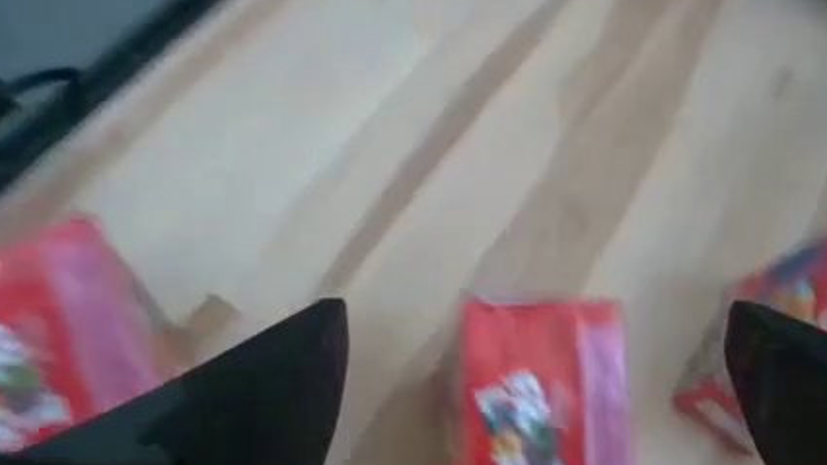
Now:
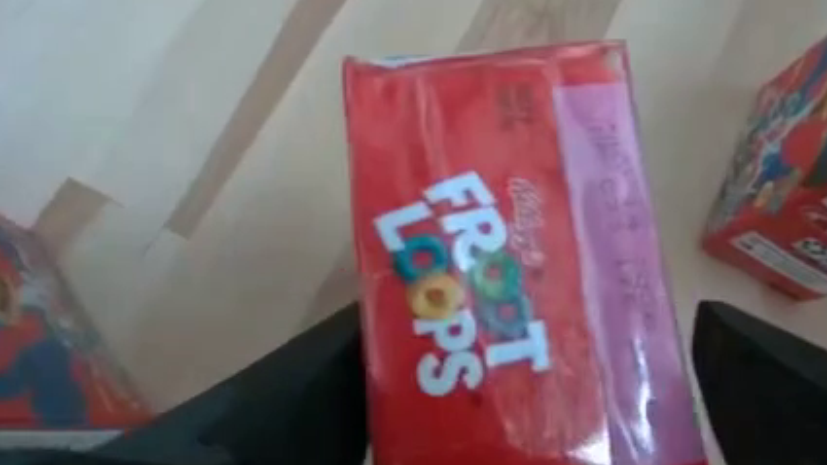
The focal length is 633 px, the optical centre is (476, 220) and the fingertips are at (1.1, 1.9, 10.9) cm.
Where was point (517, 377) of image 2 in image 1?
out of view
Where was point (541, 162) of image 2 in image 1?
[570, 372]
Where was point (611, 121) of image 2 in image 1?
[611, 352]
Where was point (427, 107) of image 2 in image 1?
[509, 332]
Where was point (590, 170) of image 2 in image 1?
[596, 380]
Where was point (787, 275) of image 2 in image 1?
[733, 434]
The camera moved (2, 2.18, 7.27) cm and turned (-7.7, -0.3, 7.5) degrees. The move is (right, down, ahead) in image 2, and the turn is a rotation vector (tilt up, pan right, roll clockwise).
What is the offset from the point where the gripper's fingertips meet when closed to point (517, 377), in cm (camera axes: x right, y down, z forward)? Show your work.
Match in image 1: out of view, so can't triangulate
Depth by eye: about 8.1 cm
Right of the camera = (x - centre x) * depth / focal length = (517 - 476) * 8.1 / 633 = 0.5 cm
Down from the camera = (y - centre y) * depth / focal length = (377 - 220) * 8.1 / 633 = 2.0 cm
From the fingertips = (right, down, depth) - fingertips = (0.5, 2.0, 8.1) - (1.1, 1.9, 10.9) = (-0.6, 0.1, -2.8) cm
Would the fingertips close on that exact spot? maybe
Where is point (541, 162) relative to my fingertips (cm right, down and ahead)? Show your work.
Match in image 1: (570, 372)
Lens distortion: small
With the camera's turn undone = (570, 372) rotated by (7.7, 0.3, -7.5) degrees = (585, 271)
Shift in y = 271 - 162 = 109 px
Pixels from centre = 271 - 220 = 51 px
Depth = (focal length * move down - pixels from centre * move ahead) / shift = (633 * 2.18 - 51 * 7.27) / 109 = (1379.94 - 370.77) / 109 = 1009.17 / 109 = 9.3 cm
Right of the camera = (x - centre x) * depth / focal length = (541 - 476) * 9.3 / 633 = 1.0 cm
Down from the camera = (y - centre y) * depth / focal length = (162 - 220) * 9.3 / 633 = -0.9 cm
From the fingertips = (right, down, depth) - fingertips = (1.0, -0.9, 9.3) - (1.1, 1.9, 10.9) = (-0.1, -2.8, -1.6) cm
Would the fingertips close on that exact spot? no
